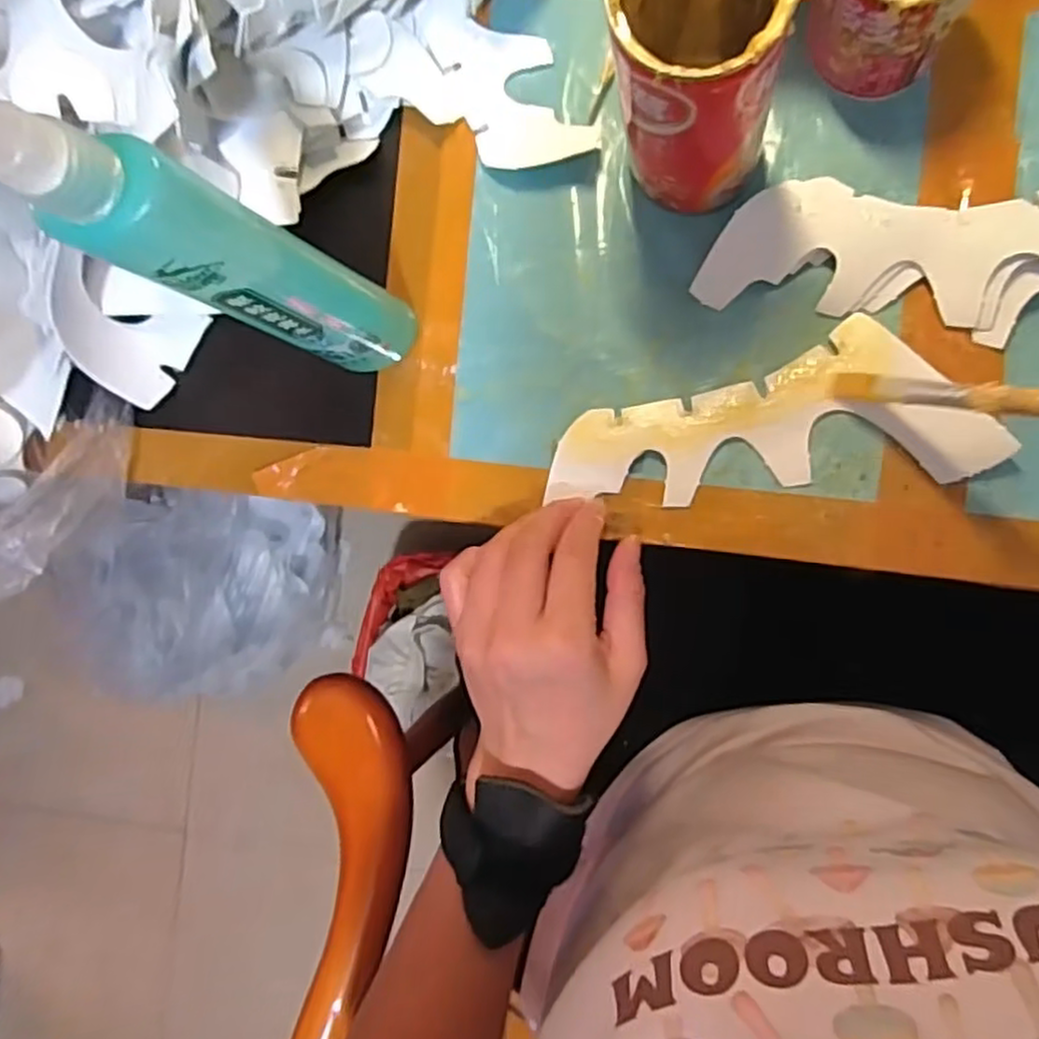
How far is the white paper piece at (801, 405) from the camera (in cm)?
35.1
